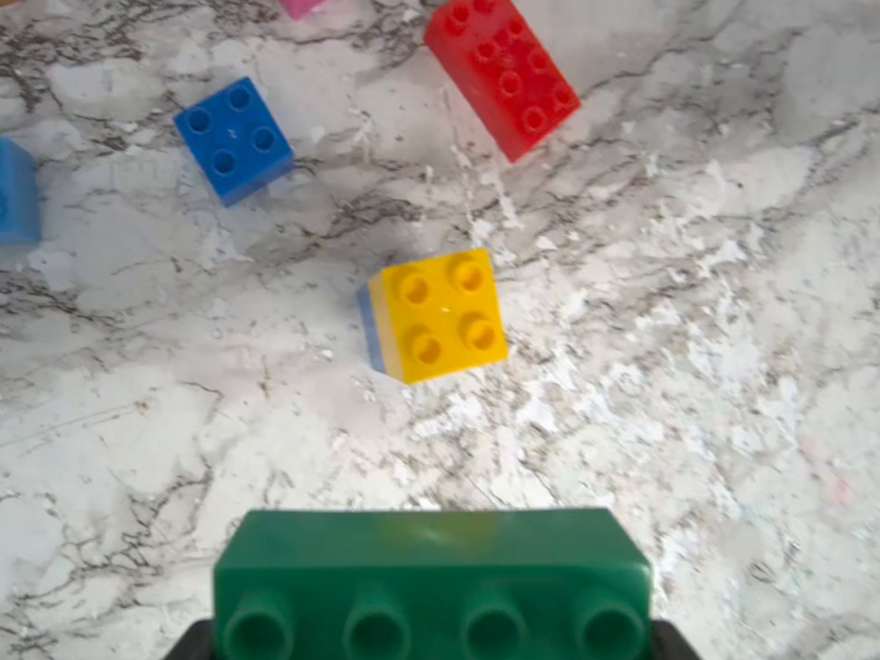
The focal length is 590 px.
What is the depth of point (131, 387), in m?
0.225
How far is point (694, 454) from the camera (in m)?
0.270
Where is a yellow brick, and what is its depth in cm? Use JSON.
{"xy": [430, 299], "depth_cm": 17.4}
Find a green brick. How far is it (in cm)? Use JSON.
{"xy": [430, 643], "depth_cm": 8.1}
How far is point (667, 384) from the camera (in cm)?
26.9
